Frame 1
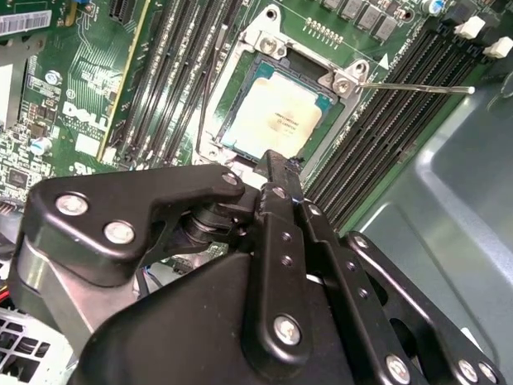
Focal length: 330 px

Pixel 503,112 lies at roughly 17 centimetres from the camera.
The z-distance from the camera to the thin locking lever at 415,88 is 14 centimetres.
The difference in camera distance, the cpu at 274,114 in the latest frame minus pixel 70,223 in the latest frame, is 12 centimetres.
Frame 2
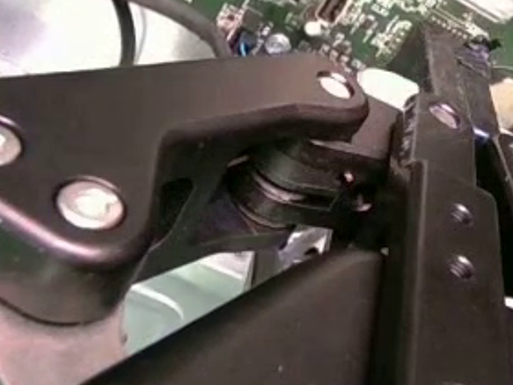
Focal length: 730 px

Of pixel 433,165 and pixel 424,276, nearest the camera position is pixel 424,276.
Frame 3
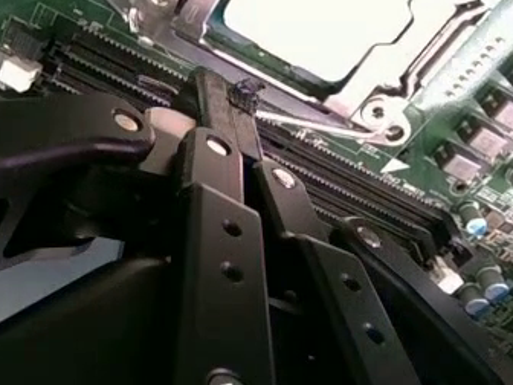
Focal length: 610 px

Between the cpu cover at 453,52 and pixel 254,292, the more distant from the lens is the cpu cover at 453,52.
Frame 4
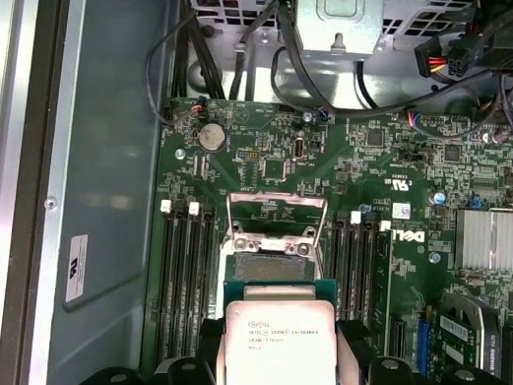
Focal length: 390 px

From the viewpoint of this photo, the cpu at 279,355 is 15 centimetres away.
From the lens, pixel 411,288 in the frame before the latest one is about 11 centimetres away.
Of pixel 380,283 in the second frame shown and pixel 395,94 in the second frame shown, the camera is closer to pixel 380,283 in the second frame shown.
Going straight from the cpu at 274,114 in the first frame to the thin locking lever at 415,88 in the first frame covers 7 centimetres.
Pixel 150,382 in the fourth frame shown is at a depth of 10 centimetres.
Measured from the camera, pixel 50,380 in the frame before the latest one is 6 centimetres away.
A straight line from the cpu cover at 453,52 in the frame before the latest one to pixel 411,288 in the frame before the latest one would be 9 centimetres long.
